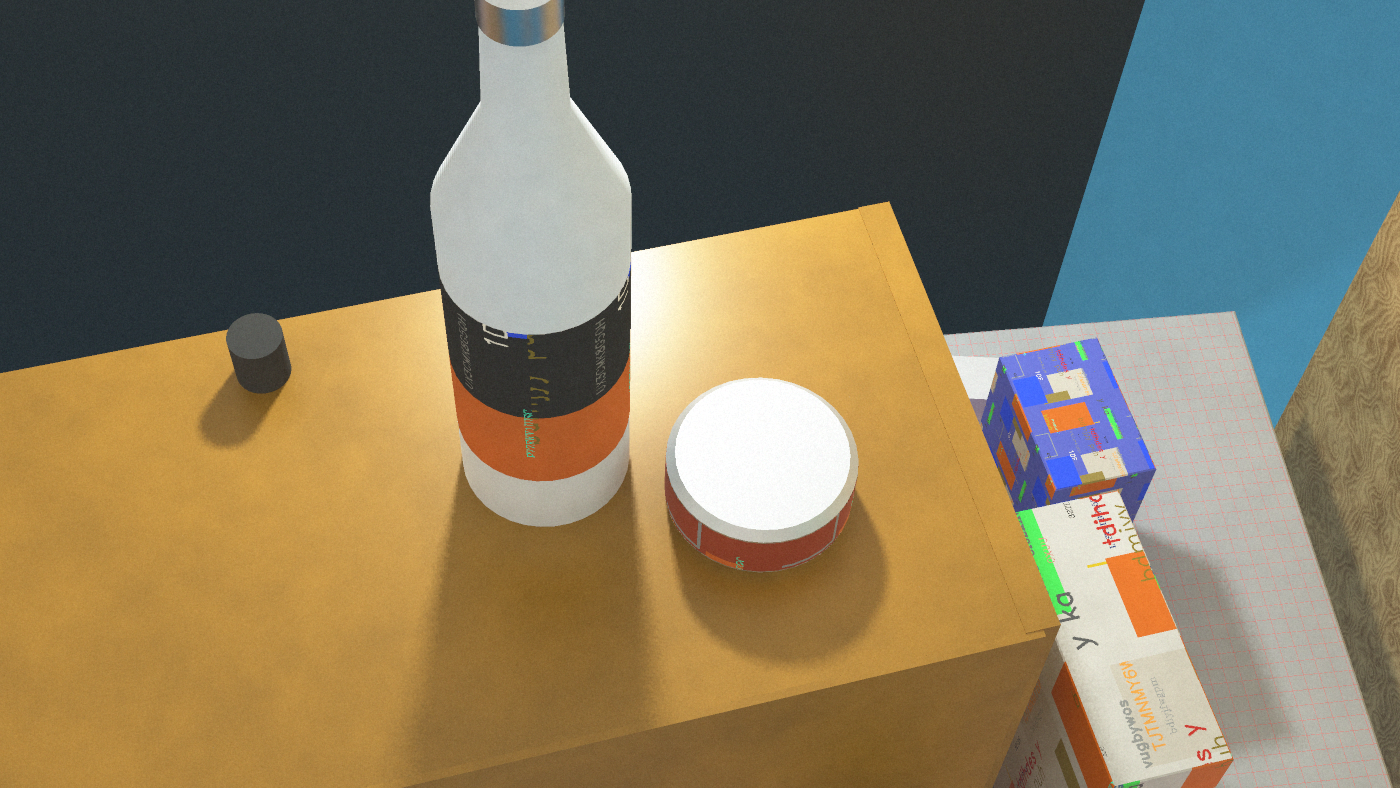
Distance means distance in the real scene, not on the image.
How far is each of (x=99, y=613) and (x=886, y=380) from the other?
370mm

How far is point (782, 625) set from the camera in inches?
33.55

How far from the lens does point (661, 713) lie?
0.828 meters

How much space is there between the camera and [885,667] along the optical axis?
2.766ft

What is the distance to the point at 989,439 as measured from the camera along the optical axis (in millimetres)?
1174

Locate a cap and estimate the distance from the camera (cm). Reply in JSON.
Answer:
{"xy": [258, 353], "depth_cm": 88.6}

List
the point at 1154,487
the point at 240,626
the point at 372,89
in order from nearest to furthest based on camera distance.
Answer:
the point at 240,626 → the point at 1154,487 → the point at 372,89

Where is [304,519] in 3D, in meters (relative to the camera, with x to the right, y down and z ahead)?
(-0.176, 0.056, 0.873)

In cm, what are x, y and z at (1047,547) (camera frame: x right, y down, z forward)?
(18.2, 8.0, 102.6)

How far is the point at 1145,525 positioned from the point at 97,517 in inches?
26.85

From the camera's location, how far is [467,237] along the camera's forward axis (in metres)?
0.718

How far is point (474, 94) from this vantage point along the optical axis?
4.990 ft

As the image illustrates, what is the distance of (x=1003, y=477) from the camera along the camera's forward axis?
45.75 inches

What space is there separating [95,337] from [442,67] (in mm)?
454

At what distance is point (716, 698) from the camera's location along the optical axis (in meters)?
0.832

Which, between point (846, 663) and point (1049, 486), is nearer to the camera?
point (846, 663)

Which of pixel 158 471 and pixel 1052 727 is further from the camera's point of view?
pixel 1052 727

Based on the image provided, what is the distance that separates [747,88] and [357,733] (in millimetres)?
849
